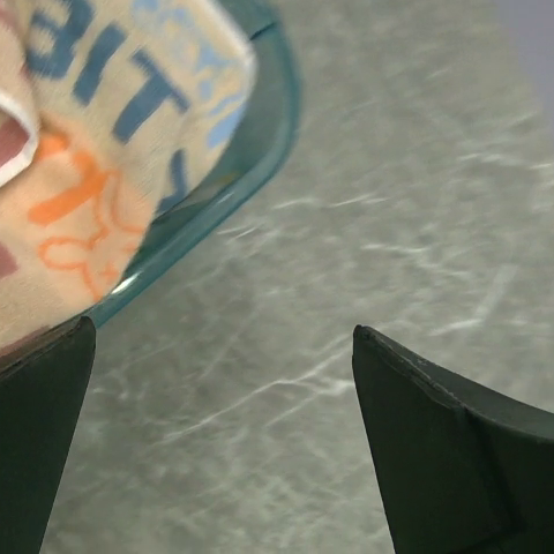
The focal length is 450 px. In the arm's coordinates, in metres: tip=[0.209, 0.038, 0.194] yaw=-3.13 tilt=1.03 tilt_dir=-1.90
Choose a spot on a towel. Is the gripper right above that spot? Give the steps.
Towel: at (142, 83)
Where the gripper would land: (102, 317)
Gap right in the image ≈ -0.011 m, ignoring height (the point only appears right of the landing spot because of the viewpoint)
Gap up in the image ≈ 0.109 m
Image right, in the arm's axes = (cos(yaw), sin(yaw)) = (cos(-3.13), sin(-3.13)) = (-1.000, -0.012)
Image up, in the arm's axes = (-sin(yaw), cos(yaw)) = (0.012, -1.000)
Move = gap right × image right + gap up × image up = -0.011 × (-1.000, -0.012) + 0.109 × (0.012, -1.000) = (0.012, -0.109) m
Target = tip + move = (0.209, 0.038) + (0.012, -0.109) = (0.221, -0.071) m
Distance to move = √(0.012² + (-0.109)²) = 0.110 m
Lined up (within 0.02 m)? 0.110 ≥ 0.02, so no
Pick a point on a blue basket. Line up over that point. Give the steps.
Blue basket: at (260, 144)
Where the gripper would land: (102, 317)
Gap right in the image ≈ 0.077 m
Gap up in the image ≈ 0.110 m
Image right, in the arm's axes = (cos(yaw), sin(yaw)) = (cos(-3.13), sin(-3.13)) = (-1.000, -0.012)
Image up, in the arm's axes = (-sin(yaw), cos(yaw)) = (0.012, -1.000)
Move = gap right × image right + gap up × image up = 0.077 × (-1.000, -0.012) + 0.110 × (0.012, -1.000) = (-0.076, -0.111) m
Target = tip + move = (0.209, 0.038) + (-0.076, -0.111) = (0.133, -0.073) m
Distance to move = √((-0.076)² + (-0.111)²) = 0.135 m
Lined up before moving (within 0.02 m)? 0.135 ≥ 0.02, so no
